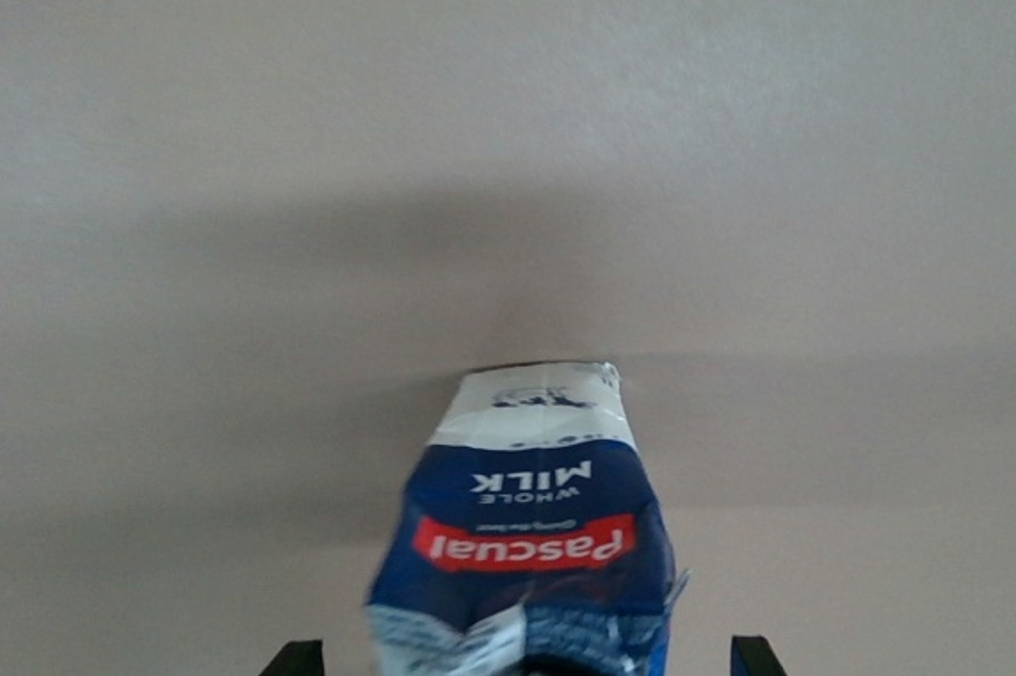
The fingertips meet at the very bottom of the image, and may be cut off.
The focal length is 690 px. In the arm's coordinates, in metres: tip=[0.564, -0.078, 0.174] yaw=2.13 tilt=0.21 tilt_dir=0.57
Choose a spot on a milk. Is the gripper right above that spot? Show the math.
Milk: pixel (529, 566)
Spot straight below the gripper: (528, 650)
Offset right in the image: about 0.001 m
Offset up in the image: about 0.024 m
Image right, in the arm's axes = (cos(yaw), sin(yaw)) = (cos(2.13), sin(2.13)) = (-0.531, 0.848)
Image up, in the arm's axes = (-sin(yaw), cos(yaw)) = (-0.848, -0.531)
Move = offset right * image right + offset up * image up = 0.001 * (-0.531, 0.848) + 0.024 * (-0.848, -0.531) = (-0.021, -0.012) m
Target = tip + move = (0.564, -0.078) + (-0.021, -0.012) = (0.543, -0.090) m
Length of the move = sqrt((-0.021)^2 + (-0.012)^2) = 0.024 m
Lined up (within 0.02 m)? 0.024 >= 0.02, so no
